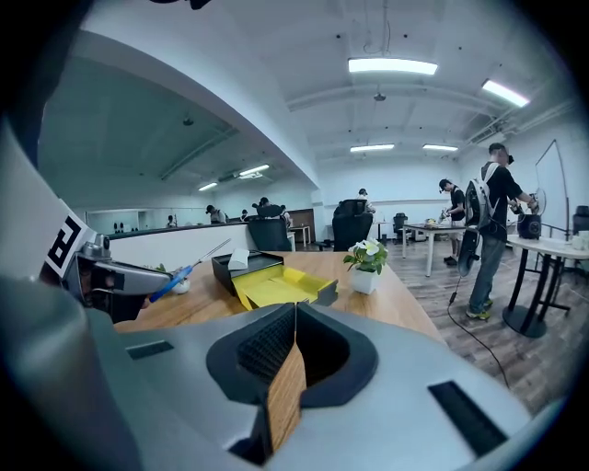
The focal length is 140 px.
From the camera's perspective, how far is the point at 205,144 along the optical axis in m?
3.004

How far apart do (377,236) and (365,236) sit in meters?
2.926

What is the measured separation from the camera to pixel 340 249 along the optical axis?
143.8 centimetres

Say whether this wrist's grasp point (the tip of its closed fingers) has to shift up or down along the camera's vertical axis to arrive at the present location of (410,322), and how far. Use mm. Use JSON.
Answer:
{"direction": "down", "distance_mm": 121}

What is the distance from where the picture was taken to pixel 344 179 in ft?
14.643

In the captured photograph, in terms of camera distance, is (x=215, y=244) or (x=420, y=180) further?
(x=420, y=180)

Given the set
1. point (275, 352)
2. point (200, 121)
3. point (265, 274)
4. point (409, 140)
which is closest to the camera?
point (275, 352)

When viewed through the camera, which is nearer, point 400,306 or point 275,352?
point 275,352

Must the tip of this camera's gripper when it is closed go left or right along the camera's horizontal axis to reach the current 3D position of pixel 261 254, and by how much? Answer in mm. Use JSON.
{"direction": "left", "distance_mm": 142}

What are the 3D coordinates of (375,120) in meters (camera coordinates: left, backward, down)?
(-2.009, -2.681, -2.916)

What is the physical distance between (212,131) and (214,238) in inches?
133.54

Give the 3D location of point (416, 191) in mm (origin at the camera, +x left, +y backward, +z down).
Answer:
(-3941, -3627, -1416)

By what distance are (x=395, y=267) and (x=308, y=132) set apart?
386.7 centimetres

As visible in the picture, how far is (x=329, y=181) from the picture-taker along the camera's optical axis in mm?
4663

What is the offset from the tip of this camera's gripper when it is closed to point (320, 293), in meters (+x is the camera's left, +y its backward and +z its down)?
(-0.059, -0.173, 0.072)

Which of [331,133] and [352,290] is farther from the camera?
[331,133]

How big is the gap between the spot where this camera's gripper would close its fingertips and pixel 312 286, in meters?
0.305

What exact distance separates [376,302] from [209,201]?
23.102 ft

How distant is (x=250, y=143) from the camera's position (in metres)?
3.368

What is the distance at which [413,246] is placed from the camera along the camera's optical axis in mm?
3295

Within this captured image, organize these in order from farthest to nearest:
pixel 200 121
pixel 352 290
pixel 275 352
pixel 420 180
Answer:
pixel 420 180
pixel 200 121
pixel 352 290
pixel 275 352

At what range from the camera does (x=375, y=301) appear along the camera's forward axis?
0.299 meters

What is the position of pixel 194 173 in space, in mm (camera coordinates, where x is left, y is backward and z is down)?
(3931, -4420, -2379)

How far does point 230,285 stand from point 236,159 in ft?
16.215

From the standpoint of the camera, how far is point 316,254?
0.813 m

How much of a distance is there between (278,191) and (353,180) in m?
2.789

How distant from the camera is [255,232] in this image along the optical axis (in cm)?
122.9
